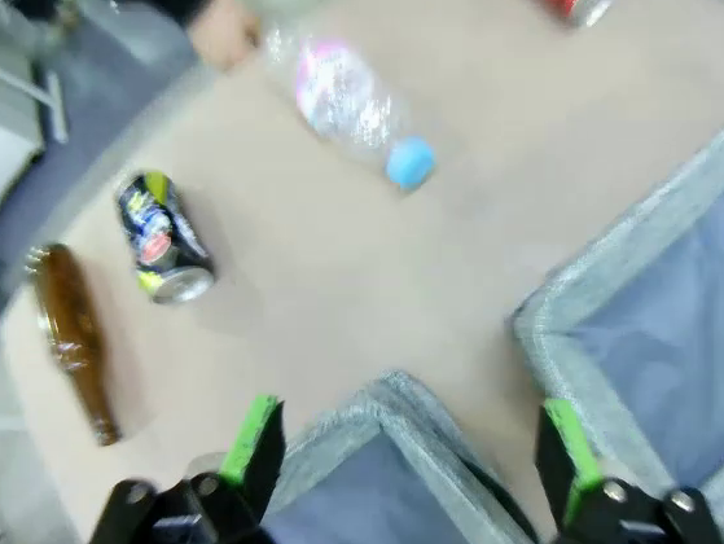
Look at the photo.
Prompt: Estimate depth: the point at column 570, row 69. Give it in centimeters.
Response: Approximately 31.7 cm.

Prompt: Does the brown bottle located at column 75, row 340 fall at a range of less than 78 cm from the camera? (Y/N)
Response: Y.

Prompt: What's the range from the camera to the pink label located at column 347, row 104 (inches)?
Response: Approximately 12.8 in.

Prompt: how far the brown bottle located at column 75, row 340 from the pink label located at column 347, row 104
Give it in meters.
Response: Approximately 0.310 m.

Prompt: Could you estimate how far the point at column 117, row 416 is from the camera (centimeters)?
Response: Approximately 38.5 cm.

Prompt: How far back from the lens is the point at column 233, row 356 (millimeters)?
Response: Approximately 358 mm.

